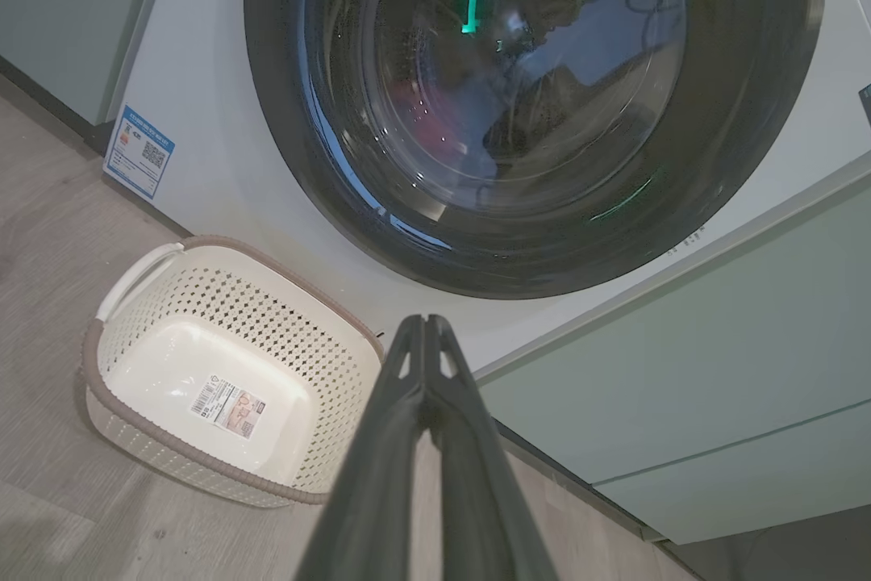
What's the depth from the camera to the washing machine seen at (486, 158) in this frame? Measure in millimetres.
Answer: 452 mm
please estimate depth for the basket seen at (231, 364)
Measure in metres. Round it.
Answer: 0.54 m
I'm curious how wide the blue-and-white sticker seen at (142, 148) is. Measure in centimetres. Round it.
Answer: 8 cm
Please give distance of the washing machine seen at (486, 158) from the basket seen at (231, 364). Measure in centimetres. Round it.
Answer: 43 cm
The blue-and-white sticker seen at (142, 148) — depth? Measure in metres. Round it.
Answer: 0.50 m
